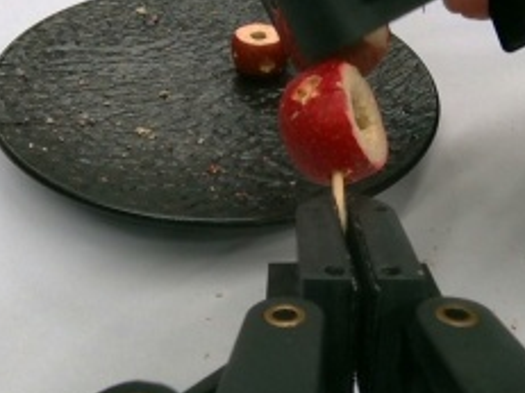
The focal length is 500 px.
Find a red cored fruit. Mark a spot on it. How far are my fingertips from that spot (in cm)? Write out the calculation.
Where the fingertips would meet: pixel (333, 242), depth ≈ 11.4 cm
Red cored fruit: pixel (332, 126), depth ≈ 10.3 cm
Forward = object depth - fingertip depth = 10.3 - 11.4 = -1.1 cm
Right of the fingertips ≈ -0.1 cm
Down from the fingertips ≈ -2.5 cm
Distance = sqrt(forward^2 + right^2 + down^2) = sqrt((-1.1)^2 + (-0.1)^2 + (-2.5)^2) = 2.7 cm
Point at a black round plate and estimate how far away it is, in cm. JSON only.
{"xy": [105, 107], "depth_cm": 22.6}
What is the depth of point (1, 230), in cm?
18.6
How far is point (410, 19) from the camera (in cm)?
35.6
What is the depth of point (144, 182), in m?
0.19
